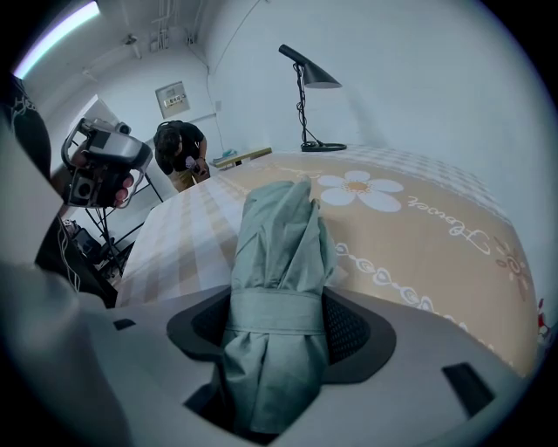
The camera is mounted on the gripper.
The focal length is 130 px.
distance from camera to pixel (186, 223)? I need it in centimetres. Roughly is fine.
27 centimetres.

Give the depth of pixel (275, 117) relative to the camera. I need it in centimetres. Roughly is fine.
101 centimetres.

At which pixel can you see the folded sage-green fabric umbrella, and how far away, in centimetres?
(282, 231), 10 centimetres

